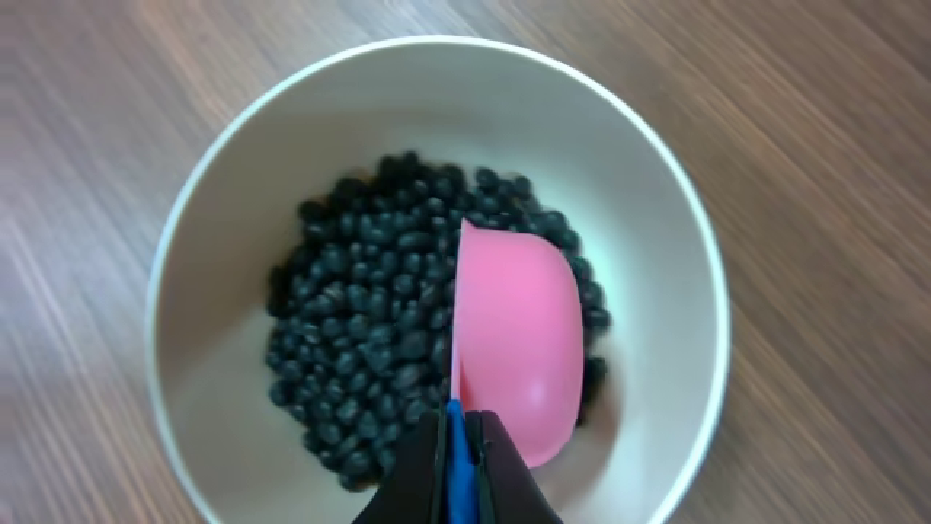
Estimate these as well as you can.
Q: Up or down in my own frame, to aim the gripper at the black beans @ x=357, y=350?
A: Down
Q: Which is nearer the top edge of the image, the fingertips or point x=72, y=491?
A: The fingertips
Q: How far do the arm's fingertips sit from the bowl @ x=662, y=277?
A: Approx. 0.086 m
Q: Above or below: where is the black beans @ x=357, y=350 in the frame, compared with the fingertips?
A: Above
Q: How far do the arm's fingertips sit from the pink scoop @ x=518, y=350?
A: Approx. 0.033 m
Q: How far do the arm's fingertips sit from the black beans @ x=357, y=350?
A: Approx. 0.093 m
